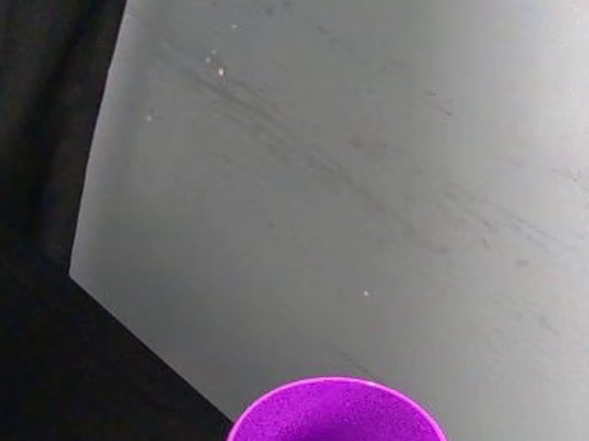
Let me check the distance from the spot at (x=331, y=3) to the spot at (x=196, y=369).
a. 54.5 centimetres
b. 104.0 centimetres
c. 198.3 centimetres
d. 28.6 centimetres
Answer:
a
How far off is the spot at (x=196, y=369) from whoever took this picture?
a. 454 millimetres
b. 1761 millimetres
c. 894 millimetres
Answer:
c
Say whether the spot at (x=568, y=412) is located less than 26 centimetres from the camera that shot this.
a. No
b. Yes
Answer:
a
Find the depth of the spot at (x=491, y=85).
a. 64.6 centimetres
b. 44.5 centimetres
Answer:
a
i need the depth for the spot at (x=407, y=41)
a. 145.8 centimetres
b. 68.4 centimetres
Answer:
b
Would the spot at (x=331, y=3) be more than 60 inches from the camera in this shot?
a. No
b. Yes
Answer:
a
